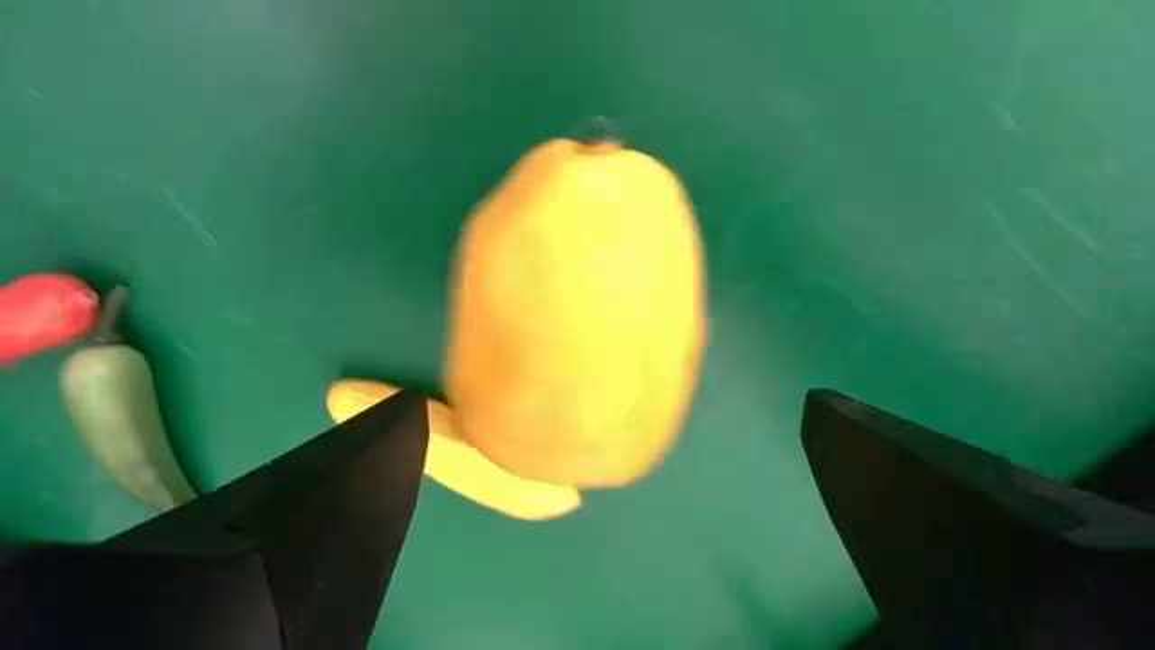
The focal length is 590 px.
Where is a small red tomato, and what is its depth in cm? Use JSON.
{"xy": [49, 306], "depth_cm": 12.3}
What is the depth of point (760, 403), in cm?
15.1
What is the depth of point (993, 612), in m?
0.07
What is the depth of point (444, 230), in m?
0.13
